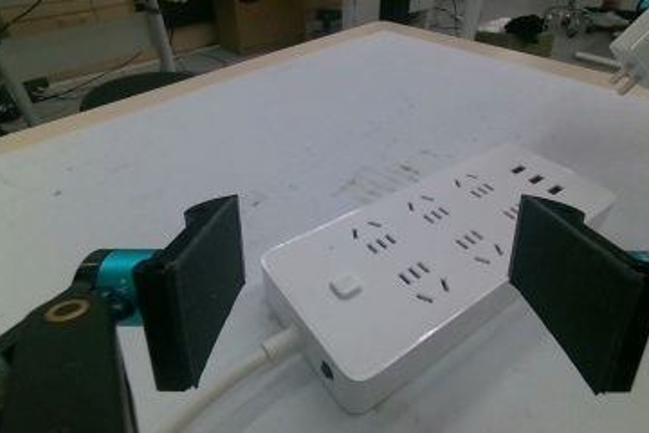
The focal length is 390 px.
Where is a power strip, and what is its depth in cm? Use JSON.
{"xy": [386, 282], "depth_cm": 19.1}
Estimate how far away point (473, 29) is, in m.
2.047
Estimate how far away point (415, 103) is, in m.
0.417
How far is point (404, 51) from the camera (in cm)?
54.7
